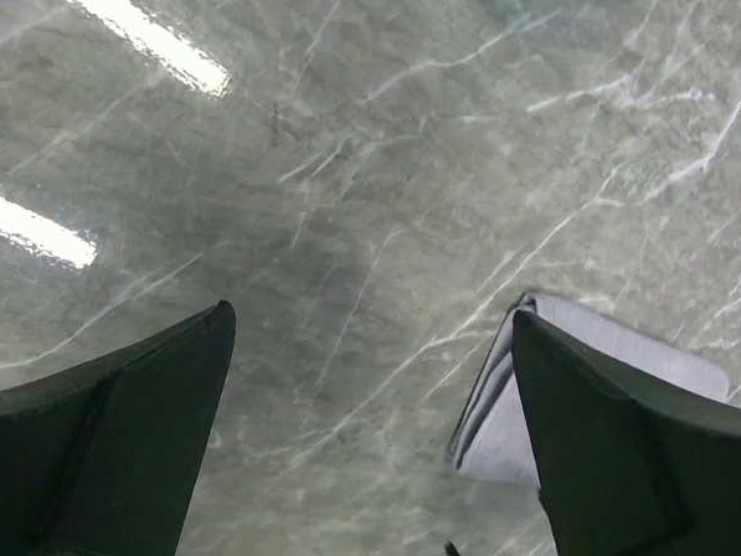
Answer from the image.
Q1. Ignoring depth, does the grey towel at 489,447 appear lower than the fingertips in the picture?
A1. yes

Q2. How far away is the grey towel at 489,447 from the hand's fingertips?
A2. 235 mm

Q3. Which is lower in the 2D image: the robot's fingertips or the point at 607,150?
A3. the robot's fingertips

